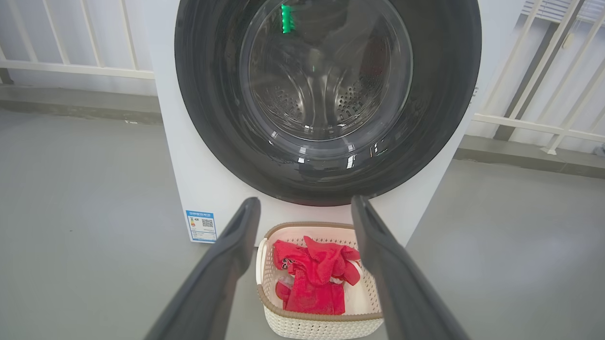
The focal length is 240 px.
Identify the one closer to the camera: the point at (x=266, y=307) or the point at (x=333, y=232).
=> The point at (x=266, y=307).
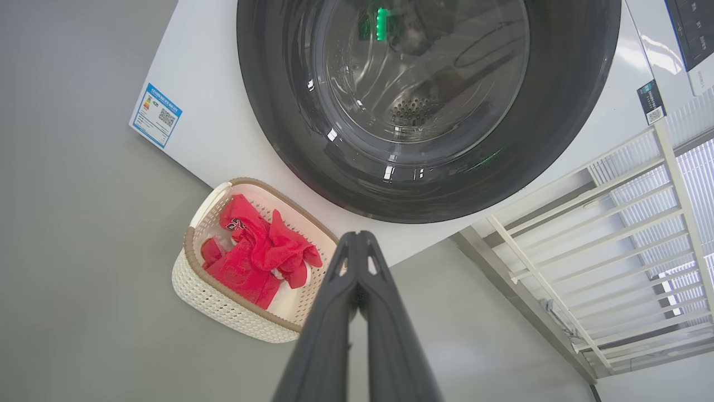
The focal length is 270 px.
Identify the one closer to the camera: the point at (x=468, y=248) or the point at (x=440, y=199).
=> The point at (x=440, y=199).
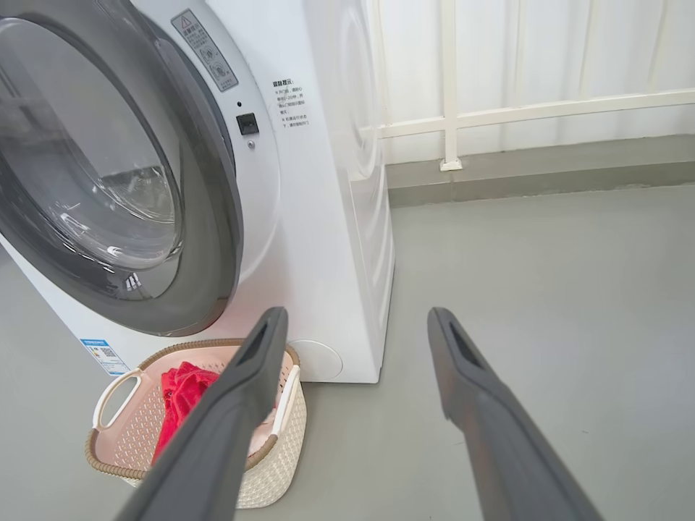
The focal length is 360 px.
Identify the one closer to the camera: the point at (x=328, y=297) or the point at (x=565, y=237).
=> The point at (x=328, y=297).
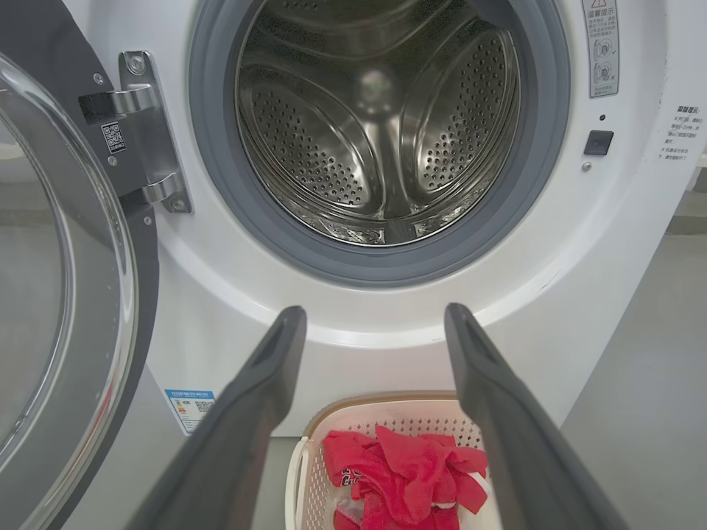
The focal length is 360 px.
Identify the one closer to the camera: the point at (x=107, y=369) or the point at (x=262, y=237).
=> The point at (x=107, y=369).
